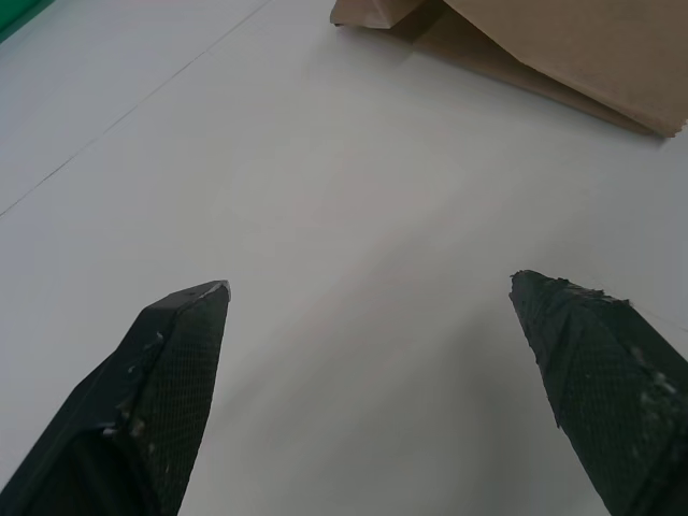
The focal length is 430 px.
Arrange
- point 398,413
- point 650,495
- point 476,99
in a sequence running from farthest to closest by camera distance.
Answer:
1. point 476,99
2. point 398,413
3. point 650,495

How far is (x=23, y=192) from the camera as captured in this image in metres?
0.271

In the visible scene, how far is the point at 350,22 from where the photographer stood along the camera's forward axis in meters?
0.203

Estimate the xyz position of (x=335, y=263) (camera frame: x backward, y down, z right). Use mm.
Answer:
(-166, 2, -3)

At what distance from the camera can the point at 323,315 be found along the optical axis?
15.6 cm

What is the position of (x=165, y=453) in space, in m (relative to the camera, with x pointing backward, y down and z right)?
(-0.065, 0.030, -0.028)

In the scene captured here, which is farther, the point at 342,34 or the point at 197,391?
the point at 342,34

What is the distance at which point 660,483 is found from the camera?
2.33 inches

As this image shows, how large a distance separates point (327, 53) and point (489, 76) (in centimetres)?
9.3

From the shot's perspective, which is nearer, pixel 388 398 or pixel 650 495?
pixel 650 495

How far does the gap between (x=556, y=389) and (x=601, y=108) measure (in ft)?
0.420

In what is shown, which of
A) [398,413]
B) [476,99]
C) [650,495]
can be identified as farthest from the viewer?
[476,99]

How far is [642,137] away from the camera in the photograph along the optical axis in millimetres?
155

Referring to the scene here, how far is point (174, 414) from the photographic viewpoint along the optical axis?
68mm

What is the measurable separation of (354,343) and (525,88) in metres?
0.126

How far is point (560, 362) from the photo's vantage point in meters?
0.081

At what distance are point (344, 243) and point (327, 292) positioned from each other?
0.022 meters

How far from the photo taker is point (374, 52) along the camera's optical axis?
0.721 ft

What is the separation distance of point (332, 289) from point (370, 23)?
4.93 inches

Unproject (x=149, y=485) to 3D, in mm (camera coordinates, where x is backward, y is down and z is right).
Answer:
(-61, 33, -28)

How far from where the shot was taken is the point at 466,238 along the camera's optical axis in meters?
0.155
